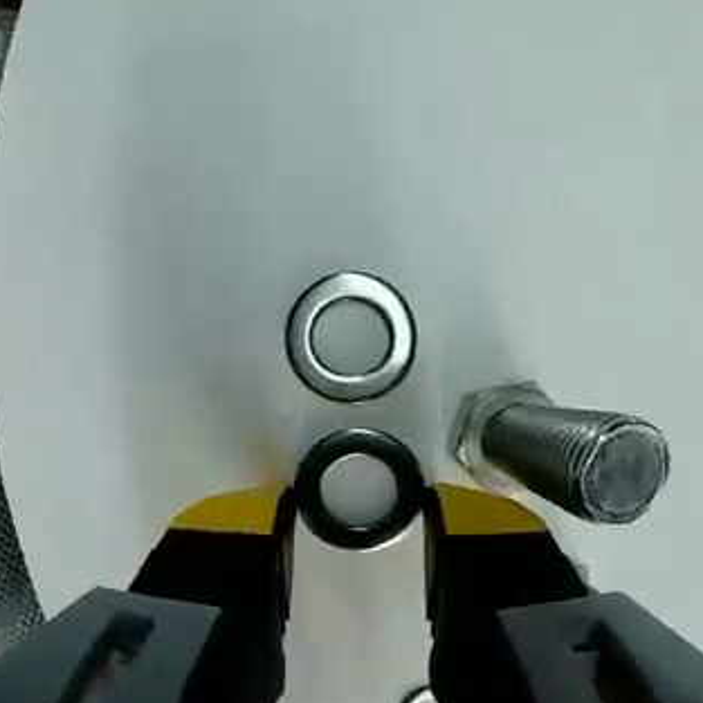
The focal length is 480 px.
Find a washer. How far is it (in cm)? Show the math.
Location: (364, 288)
Edge pixels: (286, 336), (414, 336)
Size in pixels = 414 - 286 = 128 px
Physical size ~ 3.6 cm
Distance from the camera = focal length * physical size / size in pixels = 480 * 3.6 / 128 = 13.5 cm
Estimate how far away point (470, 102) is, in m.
0.150
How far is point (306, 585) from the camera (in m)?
0.120
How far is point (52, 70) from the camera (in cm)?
16.1
